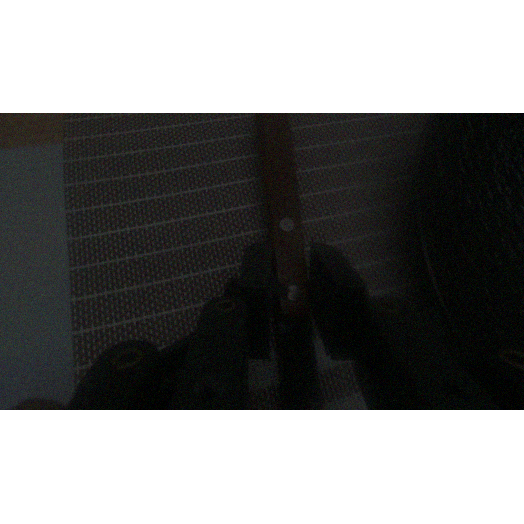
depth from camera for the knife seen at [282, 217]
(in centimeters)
roughly 9.9 cm

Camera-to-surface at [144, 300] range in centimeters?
roughly 10.5 cm

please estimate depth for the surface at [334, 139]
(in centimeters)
roughly 13.6 cm

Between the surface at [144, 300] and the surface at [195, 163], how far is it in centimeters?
roughly 6.7 cm

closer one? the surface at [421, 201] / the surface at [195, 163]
the surface at [421, 201]

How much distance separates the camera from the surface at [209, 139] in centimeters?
roughly 13.1 cm

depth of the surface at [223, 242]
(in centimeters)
roughly 11.4 cm

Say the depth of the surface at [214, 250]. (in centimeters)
roughly 11.3 cm

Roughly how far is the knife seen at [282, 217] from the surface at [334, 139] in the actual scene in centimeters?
roughly 6.5 cm

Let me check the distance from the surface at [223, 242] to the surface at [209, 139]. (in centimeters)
roughly 5.5 cm

